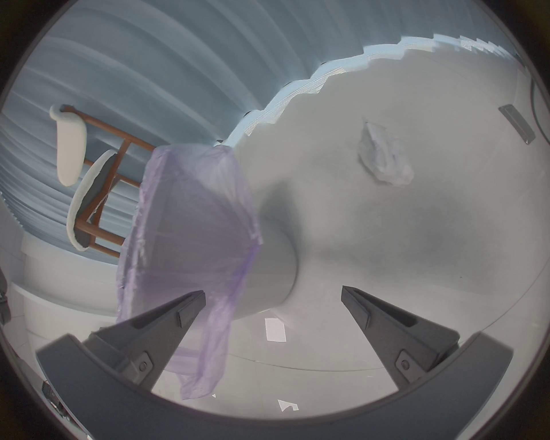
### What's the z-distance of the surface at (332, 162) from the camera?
Approximately 0.290 meters

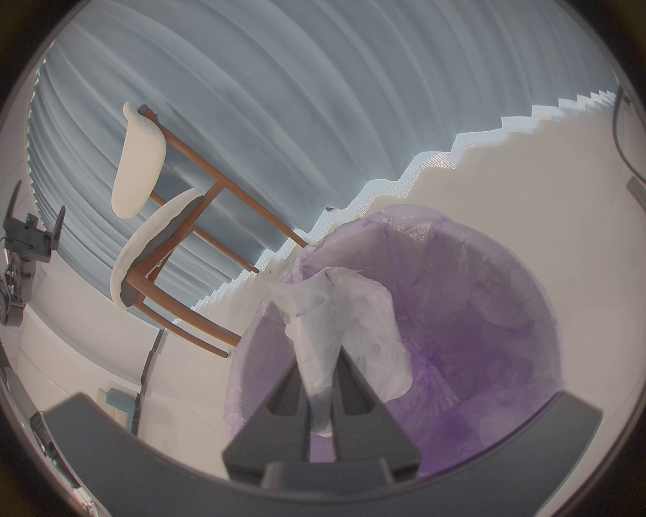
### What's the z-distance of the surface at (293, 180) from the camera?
Approximately 0.605 meters

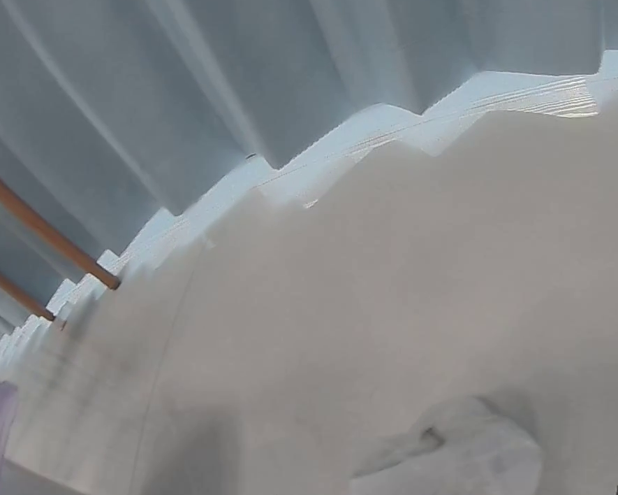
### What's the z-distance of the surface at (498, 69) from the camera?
Approximately 0.450 meters

